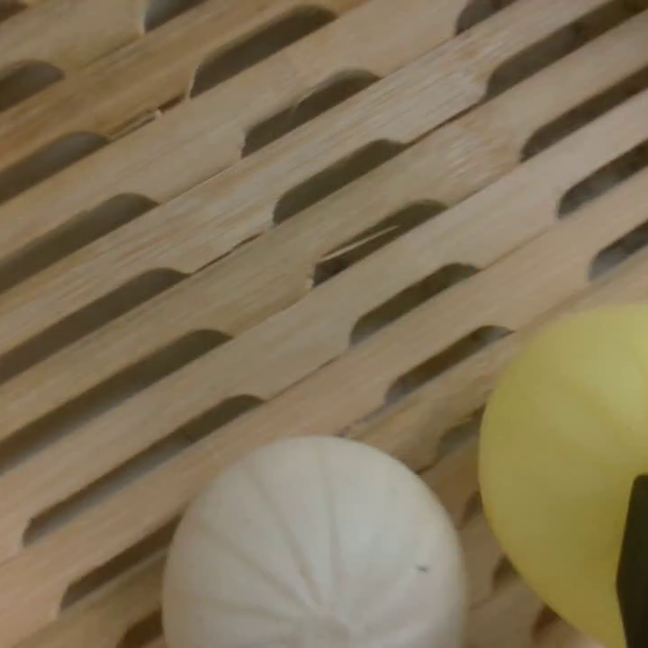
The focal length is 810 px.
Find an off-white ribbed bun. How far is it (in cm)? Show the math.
Location: (314, 540)
Edge pixels: (172, 542), (459, 542)
Size in the image = 459 - 172 = 287 px
Actual size ≈ 4.8 cm
Depth = focal length * actual size / size in the image = 810 * 4.8 / 287 = 13.5 cm
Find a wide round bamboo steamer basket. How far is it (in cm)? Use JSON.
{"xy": [242, 271], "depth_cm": 15.8}
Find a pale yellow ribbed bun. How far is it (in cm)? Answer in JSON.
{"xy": [602, 432], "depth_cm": 12.3}
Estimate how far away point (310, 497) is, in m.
0.128
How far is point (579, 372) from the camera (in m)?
0.129
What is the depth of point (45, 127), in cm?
15.4
